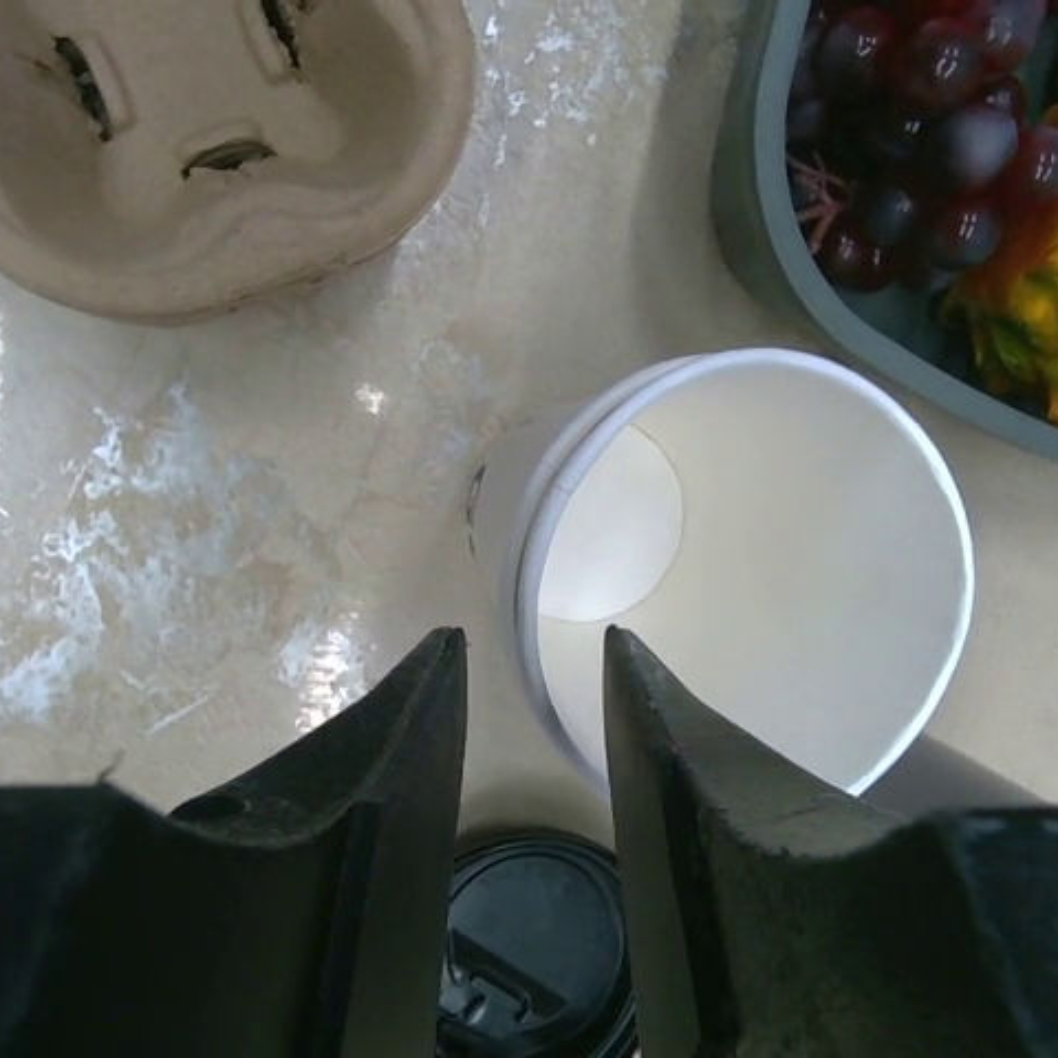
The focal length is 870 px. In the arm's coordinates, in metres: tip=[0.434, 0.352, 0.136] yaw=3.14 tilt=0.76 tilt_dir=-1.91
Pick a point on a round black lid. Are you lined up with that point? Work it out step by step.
Round black lid: pixel (536, 981)
Going straight down, the gripper lands at: (533, 646)
Gap right in the picture: about 0.030 m
Gap up in the picture: about -0.145 m
Picture right, in the arm's axes = (cos(yaw), sin(yaw)) = (cos(3.14), sin(3.14)) = (-1.000, 0.002)
Picture up, in the arm's axes = (-sin(yaw), cos(yaw)) = (-0.002, -1.000)
Move = gap right * picture right + gap up * picture up = 0.030 * (-1.000, 0.002) + (-0.145) * (-0.002, -1.000) = (-0.030, 0.145) m
Target = tip + move = (0.434, 0.352) + (-0.030, 0.145) = (0.404, 0.497) m
Length of the move = sqrt((-0.030)^2 + 0.145^2) = 0.148 m
Lined up (within 0.02 m)? 0.148 >= 0.02, so no
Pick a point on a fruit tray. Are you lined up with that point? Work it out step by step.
Fruit tray: pixel (785, 281)
Going straight down, the gripper lands at: (533, 646)
Gap right in the picture: about 0.081 m
Gap up in the picture: about 0.070 m
Picture right, in the arm's axes = (cos(yaw), sin(yaw)) = (cos(3.14), sin(3.14)) = (-1.000, 0.002)
Picture up, in the arm's axes = (-sin(yaw), cos(yaw)) = (-0.002, -1.000)
Move = gap right * picture right + gap up * picture up = 0.081 * (-1.000, 0.002) + 0.070 * (-0.002, -1.000) = (-0.081, -0.070) m
Target = tip + move = (0.434, 0.352) + (-0.081, -0.070) = (0.353, 0.282) m
Length of the move = sqrt((-0.081)^2 + (-0.070)^2) = 0.107 m
Lined up (within 0.02 m)? 0.107 >= 0.02, so no
